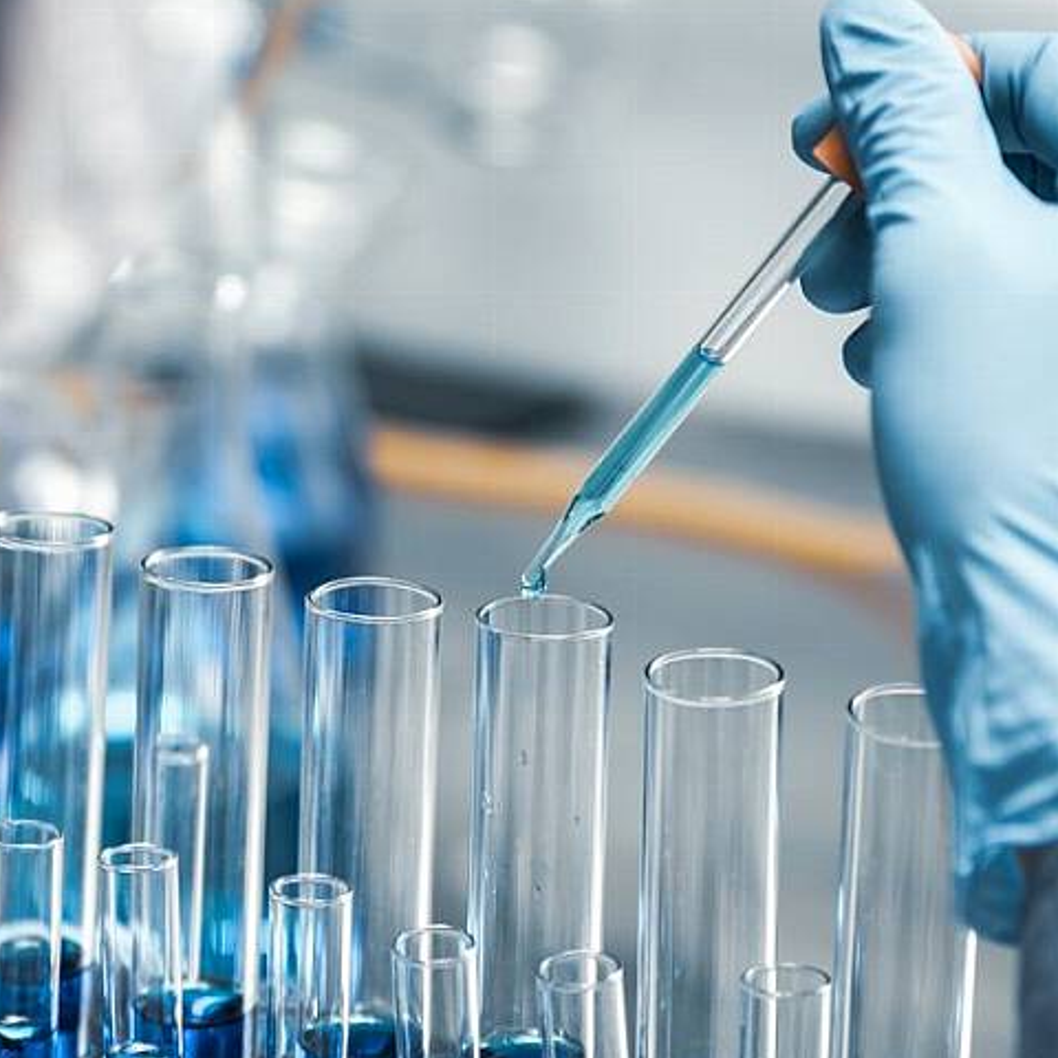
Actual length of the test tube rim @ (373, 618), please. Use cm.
2.5 cm

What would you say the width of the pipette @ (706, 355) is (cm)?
0.7 cm

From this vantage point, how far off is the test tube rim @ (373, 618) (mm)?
738 mm

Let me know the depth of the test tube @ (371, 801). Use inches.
29.5 in

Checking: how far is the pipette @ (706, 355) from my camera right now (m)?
0.768 m

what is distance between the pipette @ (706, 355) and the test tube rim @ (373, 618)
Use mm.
86 mm

